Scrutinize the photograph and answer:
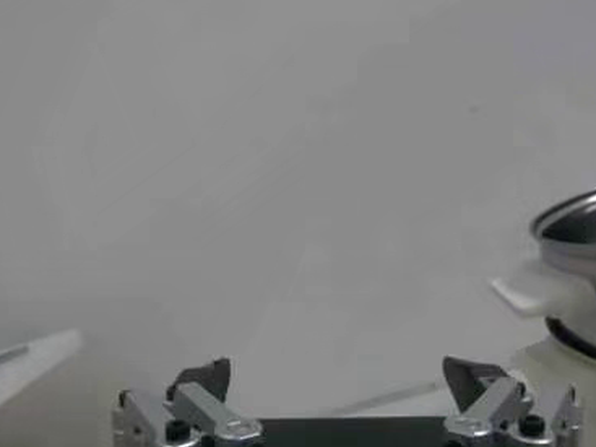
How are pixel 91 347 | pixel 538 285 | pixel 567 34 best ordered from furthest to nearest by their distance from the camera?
pixel 91 347, pixel 567 34, pixel 538 285

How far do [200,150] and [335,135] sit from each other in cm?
16.4

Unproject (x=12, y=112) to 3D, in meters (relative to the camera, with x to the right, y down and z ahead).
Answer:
(-0.347, -0.134, 0.658)

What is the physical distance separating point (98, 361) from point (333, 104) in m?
0.444

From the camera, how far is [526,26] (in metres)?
0.626

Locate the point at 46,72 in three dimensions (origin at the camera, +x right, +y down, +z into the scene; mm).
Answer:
(-302, -181, 651)

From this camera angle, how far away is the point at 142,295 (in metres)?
0.679

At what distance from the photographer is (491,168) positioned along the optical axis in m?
0.643

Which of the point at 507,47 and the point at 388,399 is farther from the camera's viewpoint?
the point at 388,399

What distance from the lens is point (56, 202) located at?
669 mm

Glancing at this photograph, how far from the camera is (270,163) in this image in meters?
0.654

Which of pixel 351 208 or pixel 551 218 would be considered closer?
pixel 551 218

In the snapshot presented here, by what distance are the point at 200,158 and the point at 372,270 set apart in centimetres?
25.3

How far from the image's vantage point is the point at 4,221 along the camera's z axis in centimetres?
67.4

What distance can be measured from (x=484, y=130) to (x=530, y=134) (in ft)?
0.180

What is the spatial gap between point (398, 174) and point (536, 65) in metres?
0.206

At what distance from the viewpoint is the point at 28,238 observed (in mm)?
675

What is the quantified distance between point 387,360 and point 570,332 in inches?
13.97

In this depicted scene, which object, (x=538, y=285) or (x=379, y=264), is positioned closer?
(x=538, y=285)

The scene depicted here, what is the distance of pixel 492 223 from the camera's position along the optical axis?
0.651m

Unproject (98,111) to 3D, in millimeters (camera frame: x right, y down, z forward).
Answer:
(-241, -135, 654)

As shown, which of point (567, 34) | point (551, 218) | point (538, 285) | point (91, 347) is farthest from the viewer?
point (91, 347)

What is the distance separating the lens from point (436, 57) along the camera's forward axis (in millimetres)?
633
